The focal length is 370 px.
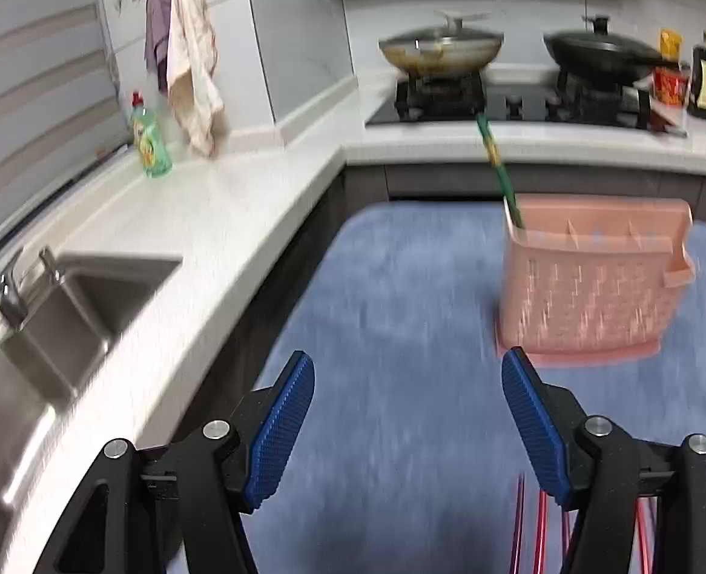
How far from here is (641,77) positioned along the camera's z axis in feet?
1.871

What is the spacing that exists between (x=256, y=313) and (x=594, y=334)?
393 millimetres

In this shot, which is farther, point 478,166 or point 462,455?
point 478,166

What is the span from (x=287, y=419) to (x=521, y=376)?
67 mm

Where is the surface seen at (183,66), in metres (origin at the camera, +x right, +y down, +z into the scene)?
(-0.370, -0.439, 0.618)

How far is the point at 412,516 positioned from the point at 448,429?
0.085 meters

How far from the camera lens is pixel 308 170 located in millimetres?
635

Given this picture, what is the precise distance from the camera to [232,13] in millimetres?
575

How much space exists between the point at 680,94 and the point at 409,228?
996 mm

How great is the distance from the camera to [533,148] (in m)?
0.597

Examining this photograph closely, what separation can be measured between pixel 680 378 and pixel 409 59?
2.644ft

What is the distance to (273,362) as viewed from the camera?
15.61 inches

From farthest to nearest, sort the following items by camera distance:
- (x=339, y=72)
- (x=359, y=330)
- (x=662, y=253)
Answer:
(x=339, y=72), (x=359, y=330), (x=662, y=253)

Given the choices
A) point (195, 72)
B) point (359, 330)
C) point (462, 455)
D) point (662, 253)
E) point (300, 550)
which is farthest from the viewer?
point (195, 72)

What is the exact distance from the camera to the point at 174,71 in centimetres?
61.5

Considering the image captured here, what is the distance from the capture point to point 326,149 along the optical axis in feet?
2.313

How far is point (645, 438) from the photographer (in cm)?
23.3

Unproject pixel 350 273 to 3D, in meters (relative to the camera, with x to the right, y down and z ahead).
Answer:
(-0.003, -0.018, 0.486)

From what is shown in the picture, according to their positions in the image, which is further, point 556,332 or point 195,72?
point 195,72

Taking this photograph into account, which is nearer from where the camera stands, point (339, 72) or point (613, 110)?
point (613, 110)

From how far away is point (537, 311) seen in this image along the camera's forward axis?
288mm

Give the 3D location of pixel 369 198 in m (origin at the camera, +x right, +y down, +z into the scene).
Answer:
(0.033, -0.190, 0.786)

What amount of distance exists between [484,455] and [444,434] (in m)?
0.040
